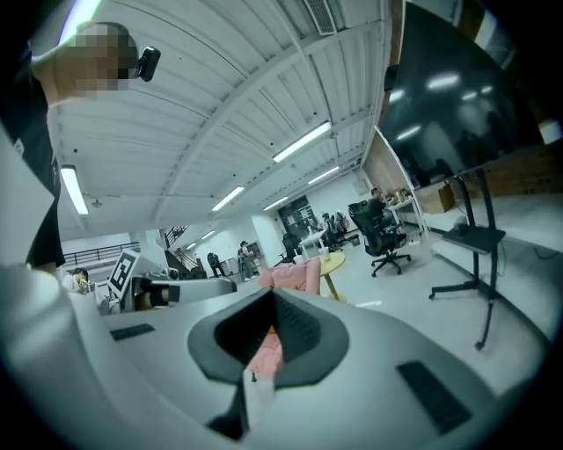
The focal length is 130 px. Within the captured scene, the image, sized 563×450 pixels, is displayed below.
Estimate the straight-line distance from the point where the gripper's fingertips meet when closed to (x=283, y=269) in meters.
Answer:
1.055

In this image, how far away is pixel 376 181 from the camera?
414.3cm

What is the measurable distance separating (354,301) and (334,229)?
3.281 m

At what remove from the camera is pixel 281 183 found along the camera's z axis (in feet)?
15.043

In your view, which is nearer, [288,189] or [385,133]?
[385,133]

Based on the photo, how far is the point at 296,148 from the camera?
2.300m

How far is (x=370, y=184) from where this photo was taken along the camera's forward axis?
13.937 feet

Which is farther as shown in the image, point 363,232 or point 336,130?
point 336,130

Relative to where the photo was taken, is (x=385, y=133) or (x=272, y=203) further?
(x=272, y=203)

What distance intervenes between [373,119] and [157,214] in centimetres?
559.7

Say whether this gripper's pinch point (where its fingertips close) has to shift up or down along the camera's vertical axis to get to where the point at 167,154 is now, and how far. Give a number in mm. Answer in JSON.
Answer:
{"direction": "up", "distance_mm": 1185}

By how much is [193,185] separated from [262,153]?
1.747 meters

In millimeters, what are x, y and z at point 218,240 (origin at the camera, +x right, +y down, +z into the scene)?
(-2126, 567, 4723)

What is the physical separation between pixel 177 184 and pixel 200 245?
330.6 cm

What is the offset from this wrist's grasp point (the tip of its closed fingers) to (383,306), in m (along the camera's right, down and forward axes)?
(1.140, 0.805, 0.941)

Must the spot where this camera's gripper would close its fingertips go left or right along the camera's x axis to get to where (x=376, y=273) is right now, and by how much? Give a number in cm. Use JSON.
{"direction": "right", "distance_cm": 156.9}

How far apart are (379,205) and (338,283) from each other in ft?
6.500

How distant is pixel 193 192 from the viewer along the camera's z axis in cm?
294.5

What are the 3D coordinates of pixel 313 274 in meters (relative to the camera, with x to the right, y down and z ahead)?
(0.249, 0.327, 0.829)

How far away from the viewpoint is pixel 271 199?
4870 mm

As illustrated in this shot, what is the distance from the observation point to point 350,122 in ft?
7.554

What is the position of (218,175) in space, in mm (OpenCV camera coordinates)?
(-1309, -1147, 2817)

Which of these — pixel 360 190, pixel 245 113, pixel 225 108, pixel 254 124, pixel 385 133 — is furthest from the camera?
pixel 360 190

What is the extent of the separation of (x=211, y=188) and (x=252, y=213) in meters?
1.823

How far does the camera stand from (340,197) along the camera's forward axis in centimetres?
448.5

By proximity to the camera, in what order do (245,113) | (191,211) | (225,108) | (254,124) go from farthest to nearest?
(191,211), (254,124), (245,113), (225,108)

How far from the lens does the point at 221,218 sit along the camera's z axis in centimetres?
458.8
